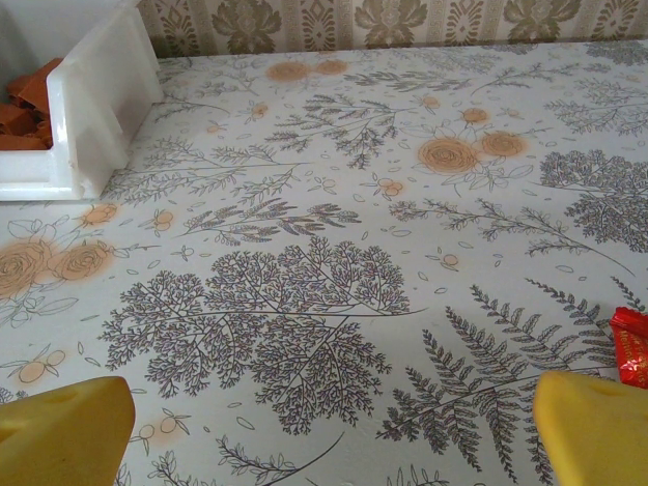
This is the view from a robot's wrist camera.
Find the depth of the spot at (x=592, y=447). ~7.5cm.
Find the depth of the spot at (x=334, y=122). ~31.4cm.
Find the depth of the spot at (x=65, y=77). ~22.5cm.
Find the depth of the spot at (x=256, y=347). ~19.4cm.
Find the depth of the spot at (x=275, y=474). ~15.8cm.
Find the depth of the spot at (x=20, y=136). ~26.9cm.
